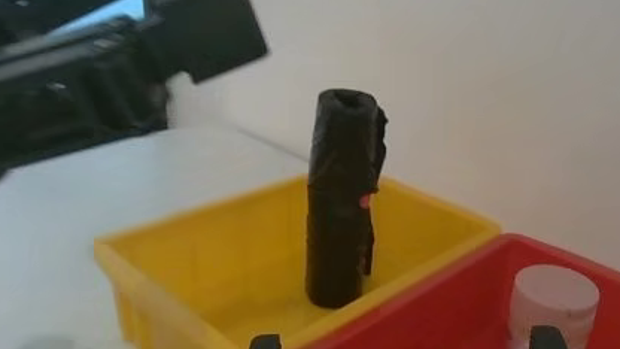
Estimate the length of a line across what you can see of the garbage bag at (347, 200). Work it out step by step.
Physical size ≈ 4.4 cm
Opposite edges: (308, 195), (370, 203)
Size in the image = √((370 - 308)² + (203 - 195)²) = 63 px
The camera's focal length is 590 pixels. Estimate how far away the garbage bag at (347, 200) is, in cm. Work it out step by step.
Distance = focal length × physical size / size in the image = 590 × 4.4 / 63 = 41.2 cm
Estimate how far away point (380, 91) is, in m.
0.61
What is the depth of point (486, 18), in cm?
49.4
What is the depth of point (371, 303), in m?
0.34
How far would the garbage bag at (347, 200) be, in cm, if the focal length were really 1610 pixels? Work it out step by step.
Distance = focal length × physical size / size in the image = 1610 × 4.4 / 63 = 112.4 cm
